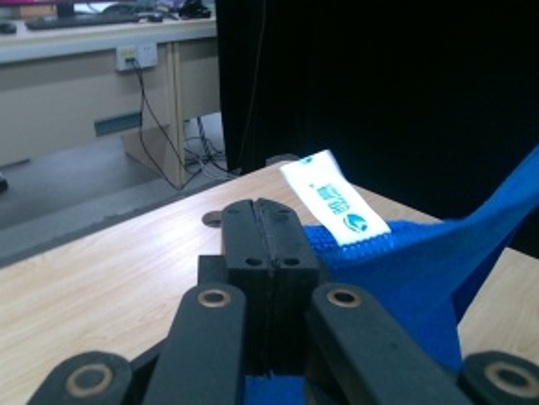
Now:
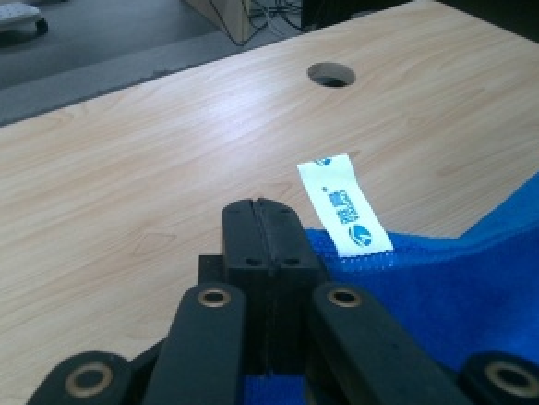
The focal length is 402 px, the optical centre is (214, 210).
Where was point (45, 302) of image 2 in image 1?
[16, 389]
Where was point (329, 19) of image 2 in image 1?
[249, 163]
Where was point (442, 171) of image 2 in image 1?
hidden
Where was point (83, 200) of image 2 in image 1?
[43, 320]
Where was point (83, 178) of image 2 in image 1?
[43, 305]
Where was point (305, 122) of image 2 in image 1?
[198, 253]
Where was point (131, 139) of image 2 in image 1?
[77, 276]
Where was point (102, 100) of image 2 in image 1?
[56, 251]
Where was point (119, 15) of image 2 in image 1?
[72, 171]
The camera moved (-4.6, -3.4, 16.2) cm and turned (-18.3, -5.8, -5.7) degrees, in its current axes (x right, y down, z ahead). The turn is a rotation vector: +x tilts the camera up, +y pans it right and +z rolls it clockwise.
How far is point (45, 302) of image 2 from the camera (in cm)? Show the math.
Match in image 1: (16, 389)
Lens distortion: small
Without the rotation = (16, 389) rotated by (18.3, 5.8, 5.7) degrees = (68, 230)
Shift in y = 230 − 302 = -72 px
Pixels from centre = 230 − 210 = 20 px
Depth = (focal length × move down − pixels from centre × move ahead) ÷ shift = (402 × (-3.4) − 20 × 16.2) ÷ (-72) = (-1366.8 − 324) ÷ (-72) = -1690.8 ÷ (-72) = 23.5 cm
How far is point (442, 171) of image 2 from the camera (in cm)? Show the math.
Match in image 1: hidden, so can't triangulate
Depth by eye ≈ 31.8 cm
